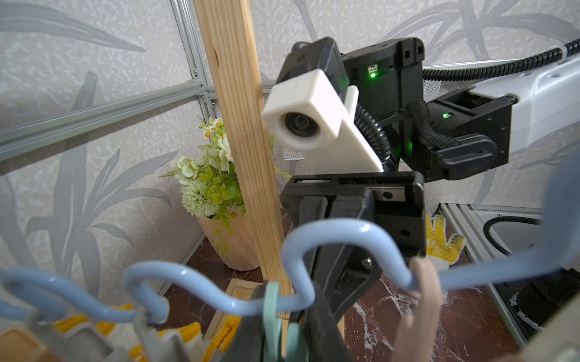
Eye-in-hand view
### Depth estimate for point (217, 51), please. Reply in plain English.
Depth: 0.189 m.

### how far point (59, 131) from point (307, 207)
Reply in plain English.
It comes to 0.402 m.

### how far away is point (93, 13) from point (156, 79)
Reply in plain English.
Straight line: 0.140 m.

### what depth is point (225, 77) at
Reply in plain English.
Estimated at 0.200 m.

